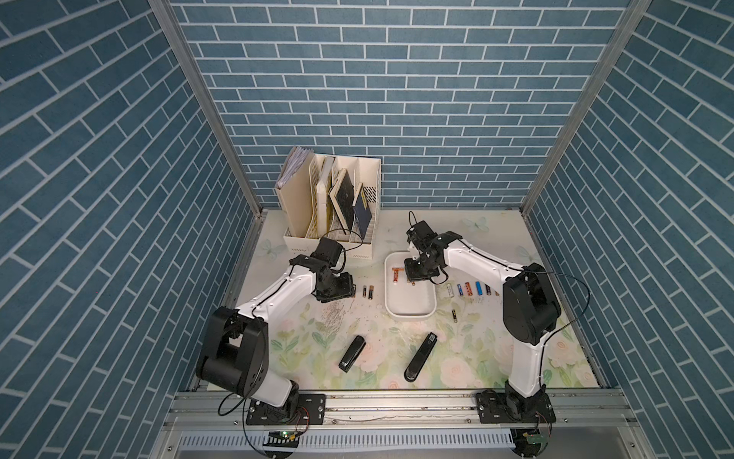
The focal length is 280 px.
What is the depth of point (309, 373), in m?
0.81
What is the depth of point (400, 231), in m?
1.16
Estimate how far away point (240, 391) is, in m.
0.43
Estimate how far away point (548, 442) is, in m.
0.70
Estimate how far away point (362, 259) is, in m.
1.06
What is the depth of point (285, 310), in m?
0.54
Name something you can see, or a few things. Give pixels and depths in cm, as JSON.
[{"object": "long black stapler", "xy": [415, 364], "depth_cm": 78.8}, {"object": "dark blue notebook", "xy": [363, 217], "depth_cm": 104.4}, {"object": "aluminium mounting rail", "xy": [361, 412], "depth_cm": 76.2}]
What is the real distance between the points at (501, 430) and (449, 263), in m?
0.46
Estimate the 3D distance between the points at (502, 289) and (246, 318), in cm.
45.2
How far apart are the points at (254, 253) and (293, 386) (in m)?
0.58
